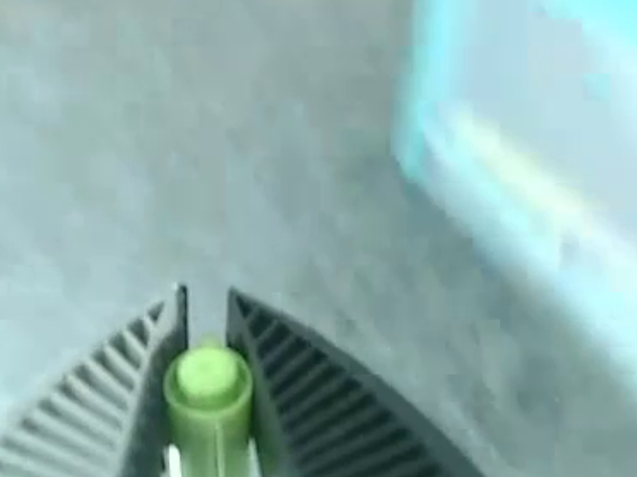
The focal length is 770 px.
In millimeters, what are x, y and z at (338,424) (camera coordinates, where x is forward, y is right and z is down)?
(98, 2, 23)

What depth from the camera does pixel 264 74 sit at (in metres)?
0.334

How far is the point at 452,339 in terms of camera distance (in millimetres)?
305

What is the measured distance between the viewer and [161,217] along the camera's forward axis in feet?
1.057

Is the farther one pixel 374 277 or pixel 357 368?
pixel 374 277

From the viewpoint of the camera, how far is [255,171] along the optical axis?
0.325 metres

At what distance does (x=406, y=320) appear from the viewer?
0.308 metres

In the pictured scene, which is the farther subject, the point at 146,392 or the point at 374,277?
the point at 374,277

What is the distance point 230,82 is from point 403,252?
0.347 feet

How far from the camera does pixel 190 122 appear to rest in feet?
1.087

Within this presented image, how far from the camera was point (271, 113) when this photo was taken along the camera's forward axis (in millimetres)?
330

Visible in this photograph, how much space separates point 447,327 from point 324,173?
8.0cm

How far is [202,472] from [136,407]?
0.074 feet

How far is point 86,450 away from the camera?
0.090 meters

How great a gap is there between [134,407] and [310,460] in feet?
0.076

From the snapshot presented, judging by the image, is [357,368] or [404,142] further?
[404,142]

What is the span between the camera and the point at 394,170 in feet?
1.057

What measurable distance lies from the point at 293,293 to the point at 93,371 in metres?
0.210

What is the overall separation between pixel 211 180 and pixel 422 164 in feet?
0.290

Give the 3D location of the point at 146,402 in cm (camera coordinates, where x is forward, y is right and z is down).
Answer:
(10.2, -2.2, 2.1)

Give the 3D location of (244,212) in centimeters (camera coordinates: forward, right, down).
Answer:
(32.1, -3.1, -1.1)
